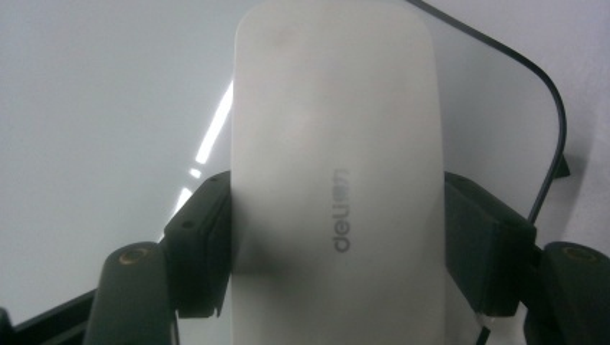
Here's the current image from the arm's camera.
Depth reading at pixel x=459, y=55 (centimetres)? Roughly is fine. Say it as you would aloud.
Thirteen centimetres
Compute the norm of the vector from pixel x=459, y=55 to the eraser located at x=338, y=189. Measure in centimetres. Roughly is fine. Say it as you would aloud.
Nine centimetres
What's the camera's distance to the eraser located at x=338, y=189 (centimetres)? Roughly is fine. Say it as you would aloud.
Eight centimetres
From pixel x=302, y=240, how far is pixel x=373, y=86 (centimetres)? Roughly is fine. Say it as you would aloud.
Five centimetres
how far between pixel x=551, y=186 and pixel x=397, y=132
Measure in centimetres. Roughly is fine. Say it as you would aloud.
Eleven centimetres
